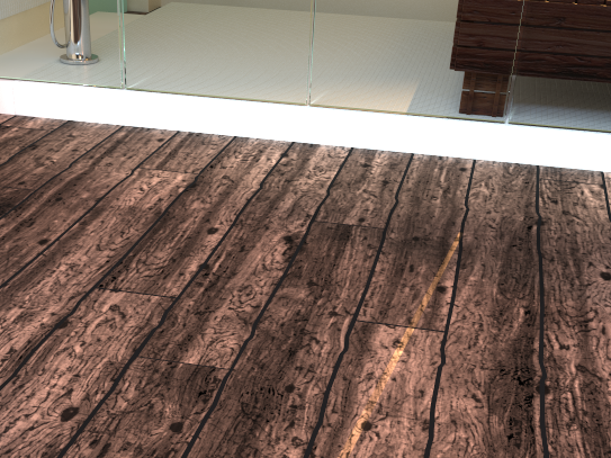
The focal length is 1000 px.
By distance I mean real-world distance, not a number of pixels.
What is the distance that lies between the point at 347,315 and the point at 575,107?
4.79ft

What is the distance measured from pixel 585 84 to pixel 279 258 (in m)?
1.34

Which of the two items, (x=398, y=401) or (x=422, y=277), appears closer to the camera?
(x=398, y=401)

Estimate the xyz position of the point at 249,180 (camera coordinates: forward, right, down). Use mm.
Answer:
(3186, -179, -152)

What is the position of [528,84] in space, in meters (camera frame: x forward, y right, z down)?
(3.39, 0.74, -0.48)

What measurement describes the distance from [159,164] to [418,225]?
924 mm

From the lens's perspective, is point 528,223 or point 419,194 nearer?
point 528,223

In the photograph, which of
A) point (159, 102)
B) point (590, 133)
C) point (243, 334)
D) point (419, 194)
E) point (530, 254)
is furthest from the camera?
point (159, 102)

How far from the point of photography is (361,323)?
229 cm

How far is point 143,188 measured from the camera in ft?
10.1

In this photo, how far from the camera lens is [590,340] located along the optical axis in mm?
2270

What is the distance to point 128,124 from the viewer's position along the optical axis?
12.1ft

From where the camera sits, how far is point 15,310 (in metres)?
2.27

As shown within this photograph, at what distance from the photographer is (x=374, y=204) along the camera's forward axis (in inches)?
119

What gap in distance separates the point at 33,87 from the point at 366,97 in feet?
4.05

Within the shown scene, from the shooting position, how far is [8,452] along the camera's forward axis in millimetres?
1757

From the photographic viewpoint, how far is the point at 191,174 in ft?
10.5

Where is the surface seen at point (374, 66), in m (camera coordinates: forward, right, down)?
(3.46, 0.23, -0.55)

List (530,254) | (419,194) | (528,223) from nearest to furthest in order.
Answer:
1. (530,254)
2. (528,223)
3. (419,194)

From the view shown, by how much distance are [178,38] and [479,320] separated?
173cm

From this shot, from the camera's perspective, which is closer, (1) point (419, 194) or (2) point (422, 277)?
(2) point (422, 277)

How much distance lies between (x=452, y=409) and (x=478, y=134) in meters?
1.66

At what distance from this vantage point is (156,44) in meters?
3.58
